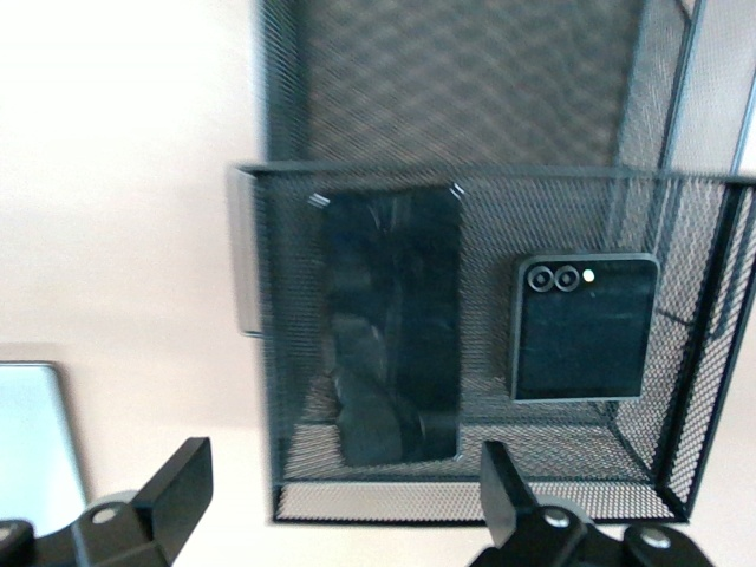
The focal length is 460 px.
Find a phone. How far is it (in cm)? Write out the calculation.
Pixel: (584, 306)
Edges: (513, 327), (650, 327)
Size in the image = 650 - 513 = 137 px
Physical size: about 7.1 cm
Distance = focal length * physical size / size in the image = 460 * 7.1 / 137 = 23.8 cm
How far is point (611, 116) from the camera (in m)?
0.34
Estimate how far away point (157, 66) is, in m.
0.32
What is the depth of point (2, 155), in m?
0.33
